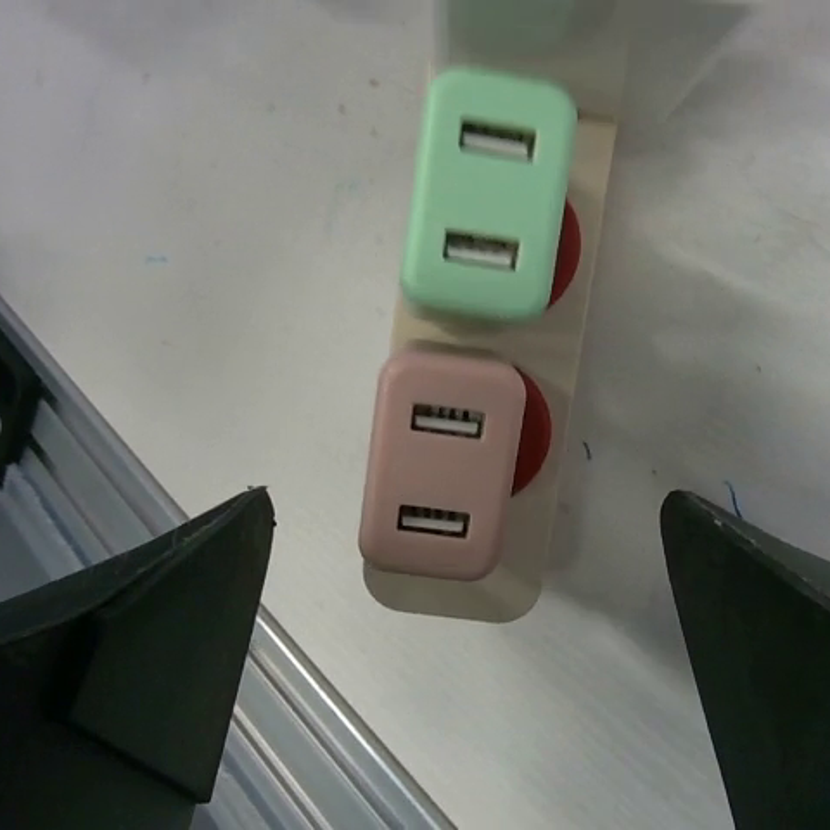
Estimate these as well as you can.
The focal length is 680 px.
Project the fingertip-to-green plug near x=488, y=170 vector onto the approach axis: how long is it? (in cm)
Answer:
2.6
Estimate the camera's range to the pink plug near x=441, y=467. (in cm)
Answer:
12.8
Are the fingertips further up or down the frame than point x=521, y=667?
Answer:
up
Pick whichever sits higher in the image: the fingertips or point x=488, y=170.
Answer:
point x=488, y=170
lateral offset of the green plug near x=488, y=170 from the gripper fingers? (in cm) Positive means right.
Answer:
+0.4
